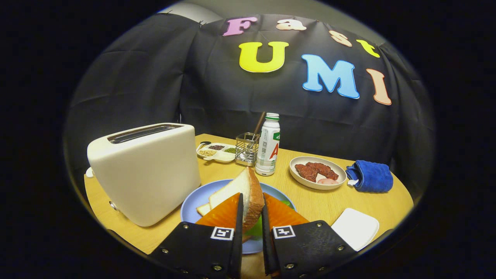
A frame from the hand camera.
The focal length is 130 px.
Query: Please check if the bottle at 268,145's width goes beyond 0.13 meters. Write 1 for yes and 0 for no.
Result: 0
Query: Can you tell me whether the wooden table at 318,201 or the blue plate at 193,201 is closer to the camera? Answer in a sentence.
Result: Pretty sure it's the blue plate.
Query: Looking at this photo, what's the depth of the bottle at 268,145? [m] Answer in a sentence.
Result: The camera is 0.343 meters from the bottle at 268,145.
